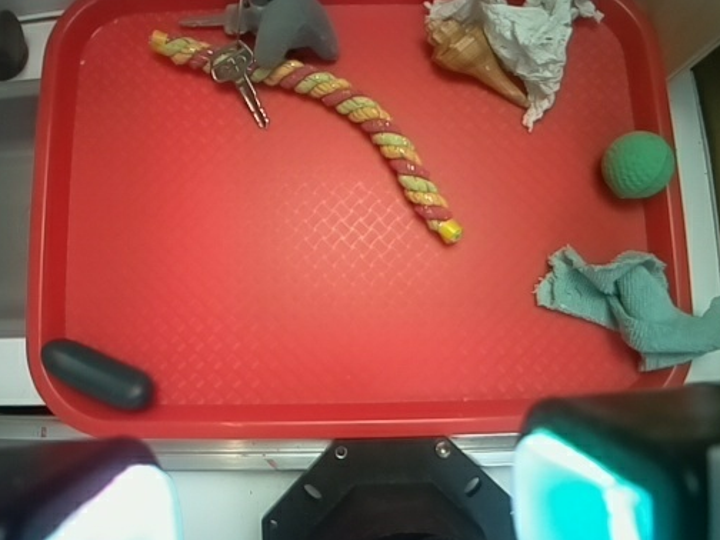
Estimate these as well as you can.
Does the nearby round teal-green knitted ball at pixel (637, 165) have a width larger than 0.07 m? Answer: No.
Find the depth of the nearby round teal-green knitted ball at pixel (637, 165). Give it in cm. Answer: 27.3
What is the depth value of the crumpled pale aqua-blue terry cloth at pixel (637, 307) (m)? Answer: 0.276
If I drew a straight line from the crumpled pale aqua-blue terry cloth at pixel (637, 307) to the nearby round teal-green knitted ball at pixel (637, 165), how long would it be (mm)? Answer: 86
